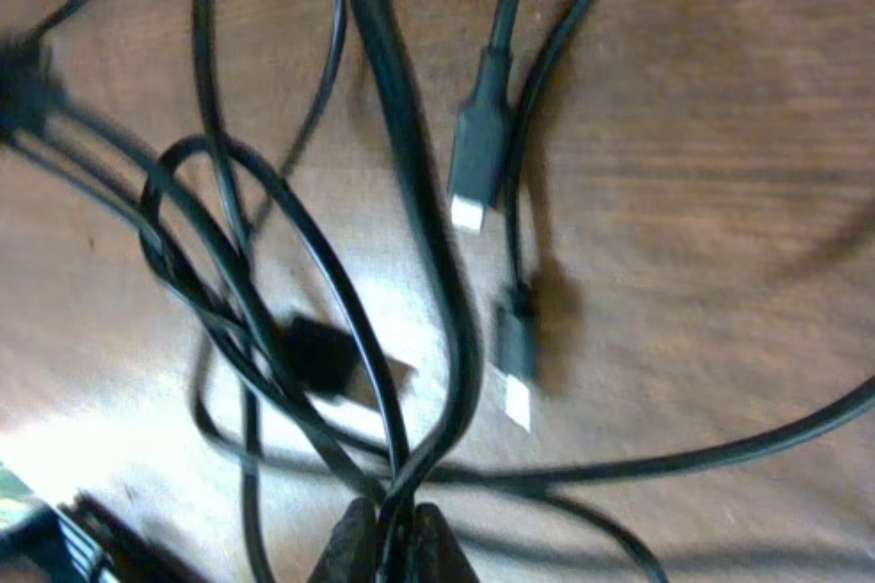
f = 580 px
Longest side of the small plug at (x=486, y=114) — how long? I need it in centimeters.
Approx. 4.3 cm
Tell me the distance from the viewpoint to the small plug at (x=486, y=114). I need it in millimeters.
Approx. 131 mm
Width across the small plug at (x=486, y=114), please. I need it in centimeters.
Approx. 1.2 cm
